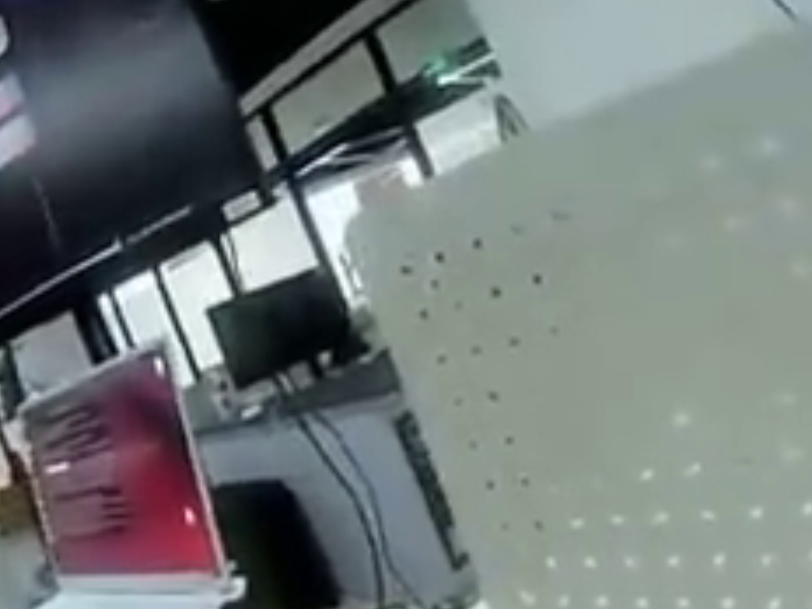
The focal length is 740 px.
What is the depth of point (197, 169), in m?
0.57
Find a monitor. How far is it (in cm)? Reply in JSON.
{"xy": [292, 323], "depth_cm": 308.9}
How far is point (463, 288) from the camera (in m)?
0.38
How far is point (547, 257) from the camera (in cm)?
33.3
